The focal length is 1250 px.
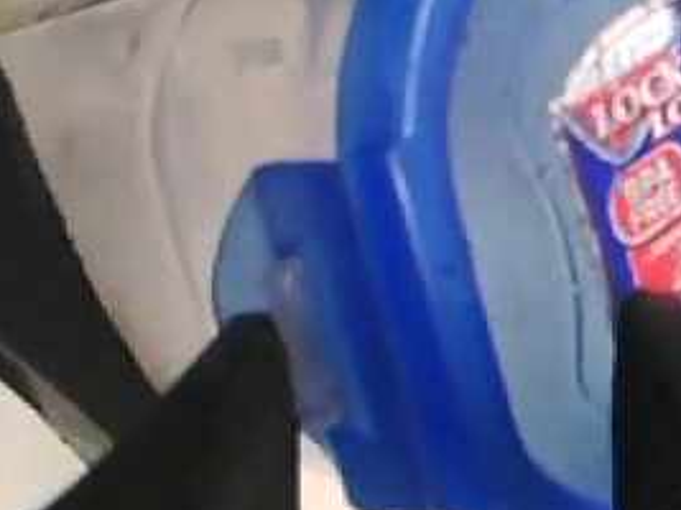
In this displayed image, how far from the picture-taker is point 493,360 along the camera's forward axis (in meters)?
0.12

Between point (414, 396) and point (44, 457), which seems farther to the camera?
point (44, 457)

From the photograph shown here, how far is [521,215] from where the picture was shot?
0.12 meters

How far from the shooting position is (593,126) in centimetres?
11.9

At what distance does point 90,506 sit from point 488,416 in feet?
0.14

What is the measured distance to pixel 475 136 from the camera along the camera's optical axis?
0.368ft

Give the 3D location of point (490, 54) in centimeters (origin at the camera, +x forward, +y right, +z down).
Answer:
(11.1, 1.4, -1.8)

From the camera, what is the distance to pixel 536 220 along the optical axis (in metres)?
0.12

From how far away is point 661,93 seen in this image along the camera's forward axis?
4.82 inches

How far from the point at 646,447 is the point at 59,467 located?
0.18 m

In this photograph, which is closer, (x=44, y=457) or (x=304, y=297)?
(x=304, y=297)

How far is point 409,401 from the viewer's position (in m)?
0.12

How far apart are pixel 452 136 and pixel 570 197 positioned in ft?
0.05

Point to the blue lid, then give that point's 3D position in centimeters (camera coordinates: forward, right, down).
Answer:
(636, 57), at (12.0, 2.9, -1.9)

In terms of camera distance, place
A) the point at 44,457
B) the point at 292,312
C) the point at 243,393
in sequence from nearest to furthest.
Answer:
the point at 243,393 → the point at 292,312 → the point at 44,457

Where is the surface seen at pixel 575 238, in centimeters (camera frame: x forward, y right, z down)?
(12.1, 2.3, -0.2)

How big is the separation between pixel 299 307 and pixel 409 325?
13 millimetres

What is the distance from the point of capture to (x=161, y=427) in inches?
3.71
